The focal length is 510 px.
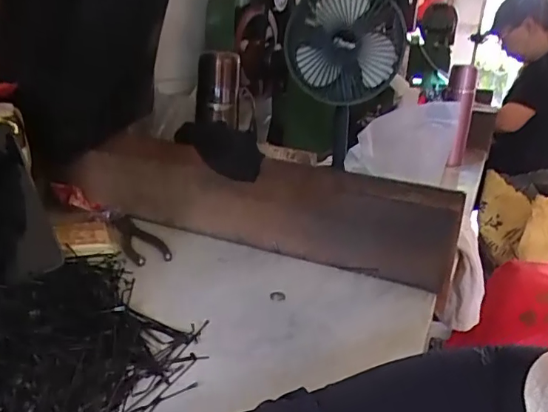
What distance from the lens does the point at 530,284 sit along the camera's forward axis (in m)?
0.909

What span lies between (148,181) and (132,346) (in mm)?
322

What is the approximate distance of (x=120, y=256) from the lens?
0.581 meters

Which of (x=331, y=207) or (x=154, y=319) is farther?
(x=331, y=207)

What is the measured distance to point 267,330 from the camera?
0.475m

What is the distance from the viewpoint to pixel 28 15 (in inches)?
23.24

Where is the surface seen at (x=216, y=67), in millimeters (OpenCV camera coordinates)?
(-91, -218, 795)

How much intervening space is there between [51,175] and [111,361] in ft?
1.511

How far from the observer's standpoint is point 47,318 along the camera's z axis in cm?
41.3

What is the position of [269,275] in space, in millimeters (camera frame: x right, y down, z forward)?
(-5, 79, 577)

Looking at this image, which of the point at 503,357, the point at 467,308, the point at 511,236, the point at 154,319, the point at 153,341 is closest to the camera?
the point at 503,357

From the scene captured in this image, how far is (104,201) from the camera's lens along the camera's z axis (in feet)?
2.501

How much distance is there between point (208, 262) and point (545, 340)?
52.6cm

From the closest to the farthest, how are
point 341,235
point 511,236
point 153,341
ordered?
point 153,341
point 341,235
point 511,236

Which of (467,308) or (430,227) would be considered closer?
(430,227)

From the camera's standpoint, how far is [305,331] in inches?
18.70

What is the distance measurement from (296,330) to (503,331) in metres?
0.527

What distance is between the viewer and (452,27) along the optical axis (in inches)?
102.09

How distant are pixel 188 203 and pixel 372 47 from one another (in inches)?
13.53

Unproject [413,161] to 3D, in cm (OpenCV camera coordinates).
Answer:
(17.0, -5.4, 61.4)

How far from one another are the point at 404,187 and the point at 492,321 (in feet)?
1.334

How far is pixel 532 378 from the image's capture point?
28.6 cm

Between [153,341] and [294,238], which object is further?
[294,238]
